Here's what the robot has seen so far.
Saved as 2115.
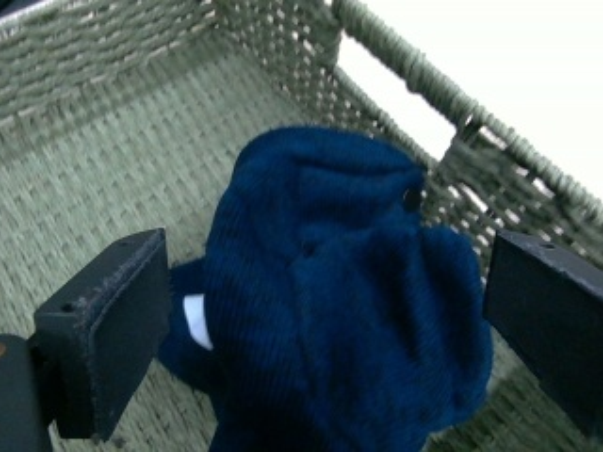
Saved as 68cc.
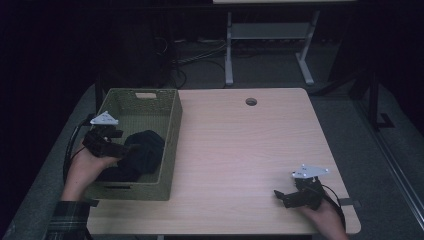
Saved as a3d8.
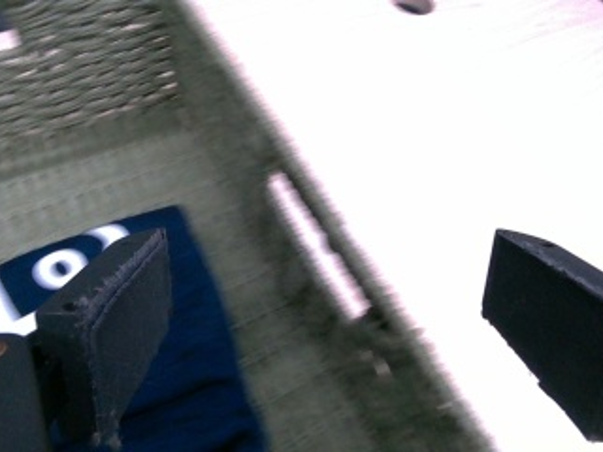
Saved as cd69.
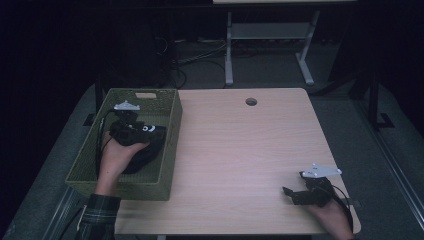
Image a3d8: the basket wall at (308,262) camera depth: 20.6 centimeters
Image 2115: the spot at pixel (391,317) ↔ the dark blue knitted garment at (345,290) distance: 1.9 centimeters
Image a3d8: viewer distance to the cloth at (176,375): 17.2 centimeters
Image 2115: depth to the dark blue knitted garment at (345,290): 14.8 centimeters
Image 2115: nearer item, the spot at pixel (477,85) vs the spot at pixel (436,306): the spot at pixel (436,306)
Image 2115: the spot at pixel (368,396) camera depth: 13.3 centimeters
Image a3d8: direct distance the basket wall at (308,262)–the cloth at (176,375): 8.0 centimeters
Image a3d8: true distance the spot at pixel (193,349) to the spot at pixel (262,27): 32.9 centimeters
